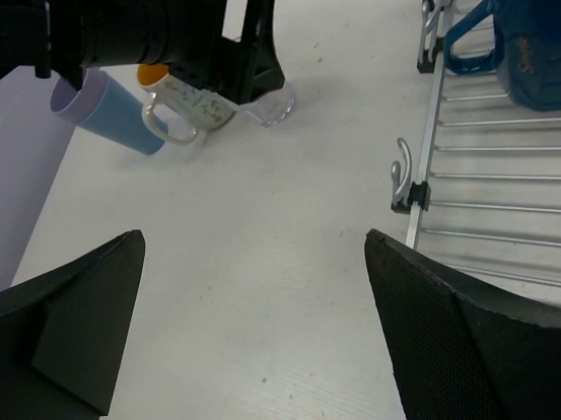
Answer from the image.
Input: Are my finger tips less than 40 cm off from the rack @ <492, 173>? Return a boolean.
Output: True
Input: remaining TCP advance to the handle @ <487, 62>?
Output: About 18.8 cm
Input: From this vantage point, how far off is the dark-blue mug @ <530, 3>?
Output: About 22.4 cm
Input: can u tell if the handle @ <487, 62> is left or right of gripper
Output: Right
